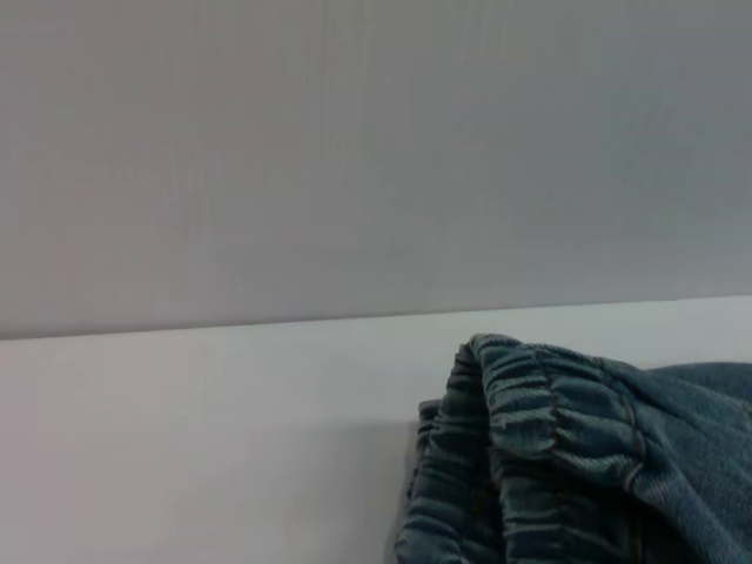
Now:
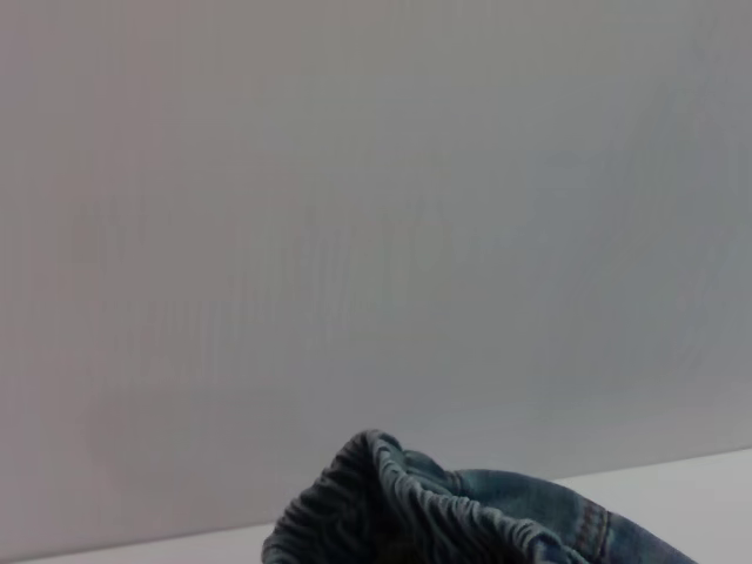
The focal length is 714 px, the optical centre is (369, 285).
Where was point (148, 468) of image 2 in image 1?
[351, 217]
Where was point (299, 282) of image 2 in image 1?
out of view
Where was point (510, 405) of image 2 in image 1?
out of view
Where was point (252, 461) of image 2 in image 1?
[470, 220]
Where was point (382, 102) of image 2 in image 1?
out of view
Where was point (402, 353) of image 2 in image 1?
[686, 79]
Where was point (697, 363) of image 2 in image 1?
out of view
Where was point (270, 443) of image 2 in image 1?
[495, 198]
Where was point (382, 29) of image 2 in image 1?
out of view
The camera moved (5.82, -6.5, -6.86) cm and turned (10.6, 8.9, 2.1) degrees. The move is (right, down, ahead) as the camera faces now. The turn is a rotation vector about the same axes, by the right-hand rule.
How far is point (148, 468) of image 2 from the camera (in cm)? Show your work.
Same point in image 1: (351, 217)
Lens distortion: small
With the camera's turn undone = (351, 217) rotated by (-10.6, -8.9, -2.1) degrees = (238, 352)
Parallax in y = 352 − 468 = -116 px
Pixels from centre = 352 − 285 = 67 px
Depth = (focal length × move down − pixels from centre × move ahead) ÷ parallax = (714 × (-6.5) − 67 × (-6.86)) ÷ (-116) = (-4641 − (-459.62)) ÷ (-116) = -4181.38 ÷ (-116) = 36.0 cm
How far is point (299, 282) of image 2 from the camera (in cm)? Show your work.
Same point in image 1: out of view, so can't triangulate
Depth ≈ 33.6 cm
